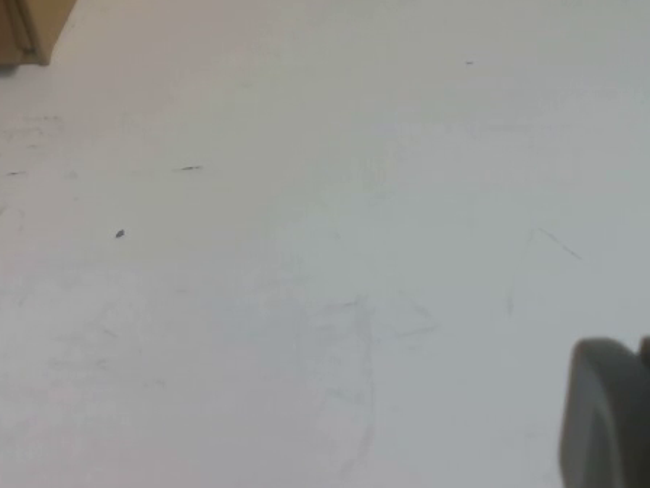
Which of the surface at (42, 481) and the surface at (214, 127) is at the greater distance from the camera? the surface at (214, 127)
Between the surface at (460, 459) and the surface at (39, 53), which is further from where the shot was taken? the surface at (39, 53)
How far off is the surface at (32, 295) from whoever took this picture? around 31.3 cm
Please give distance of the surface at (569, 63) from the surface at (32, 295). around 25.4 cm
